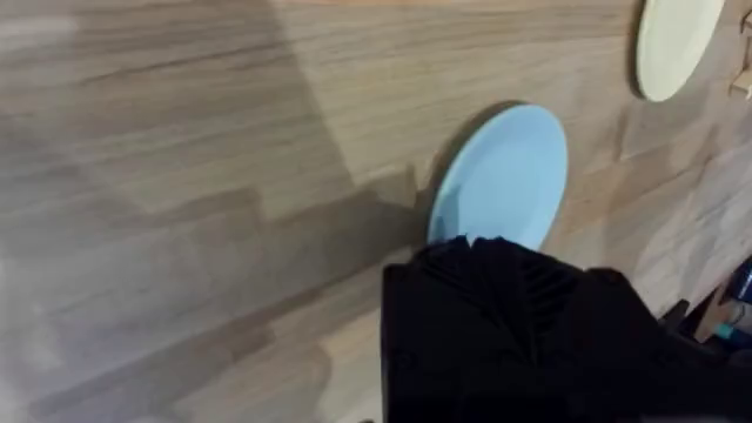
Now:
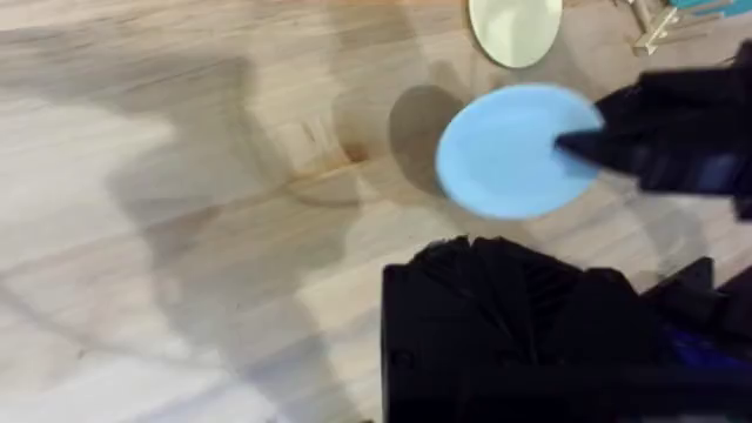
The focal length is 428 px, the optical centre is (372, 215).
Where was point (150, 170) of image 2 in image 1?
[126, 266]
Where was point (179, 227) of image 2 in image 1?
[171, 362]
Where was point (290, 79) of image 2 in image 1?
[413, 90]
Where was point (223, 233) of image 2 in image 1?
[250, 358]
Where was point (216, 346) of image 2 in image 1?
out of view
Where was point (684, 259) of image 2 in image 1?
[671, 303]
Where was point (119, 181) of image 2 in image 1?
[47, 294]
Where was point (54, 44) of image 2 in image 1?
out of view
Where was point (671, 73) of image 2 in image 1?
out of view
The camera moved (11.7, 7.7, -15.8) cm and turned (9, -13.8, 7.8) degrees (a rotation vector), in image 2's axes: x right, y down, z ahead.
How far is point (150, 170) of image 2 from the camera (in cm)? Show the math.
Same point in image 1: (126, 266)
Lens distortion: small
With the camera's turn undone = (126, 266) rotated by (-9, 13.8, -7.8) degrees = (255, 352)
Shift in y = 352 - 170 = 182 px
Pixels from centre = 352 - 215 = 137 px
Depth = (focal length * move down - pixels from centre * move ahead) / shift = (428 * 7.7 - 137 * (-15.8)) / 182 = (3295.6 - (-2164.6)) / 182 = 5460.2 / 182 = 30.0 cm
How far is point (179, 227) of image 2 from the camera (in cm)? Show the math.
Same point in image 1: (171, 362)
Lens distortion: small
With the camera's turn undone = (171, 362) rotated by (-9, 13.8, -7.8) degrees = (302, 447)
Shift in y = 447 - 227 = 220 px
Pixels from centre = 447 - 215 = 232 px
Depth = (focal length * move down - pixels from centre * move ahead) / shift = (428 * 7.7 - 232 * (-15.8)) / 220 = (3295.6 - (-3665.6)) / 220 = 6961.2 / 220 = 31.6 cm
